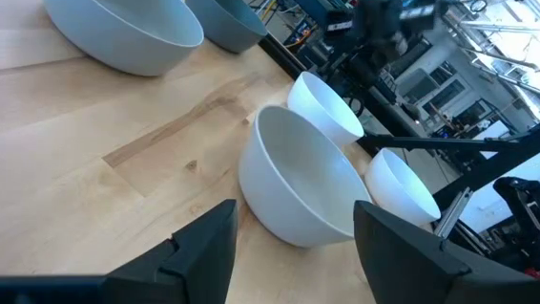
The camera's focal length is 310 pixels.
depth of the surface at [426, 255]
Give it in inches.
2.5 in
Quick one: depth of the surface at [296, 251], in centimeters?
25.5 cm
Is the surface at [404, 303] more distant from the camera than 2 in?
yep
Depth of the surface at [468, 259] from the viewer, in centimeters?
6.4 cm
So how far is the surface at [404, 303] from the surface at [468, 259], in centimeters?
1.9 cm
